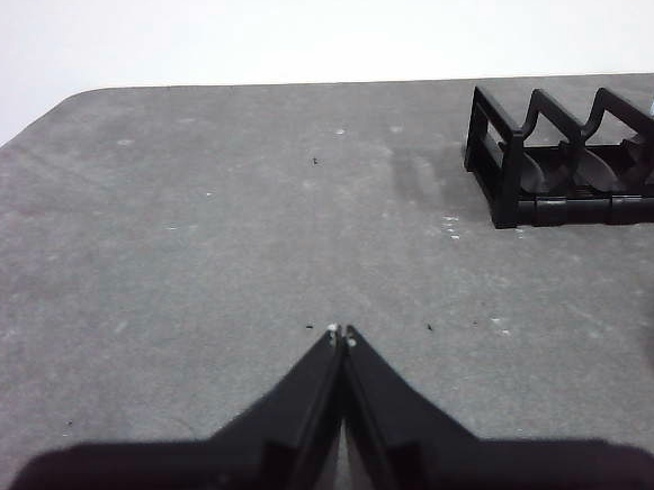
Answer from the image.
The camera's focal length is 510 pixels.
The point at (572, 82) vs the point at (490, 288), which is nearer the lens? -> the point at (490, 288)
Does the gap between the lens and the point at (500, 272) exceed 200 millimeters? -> yes
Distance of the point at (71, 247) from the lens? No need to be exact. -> 390 millimeters
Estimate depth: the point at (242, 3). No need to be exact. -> 697 millimeters
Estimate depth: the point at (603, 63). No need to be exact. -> 763 millimeters
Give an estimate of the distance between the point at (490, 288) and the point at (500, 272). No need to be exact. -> 20 millimeters
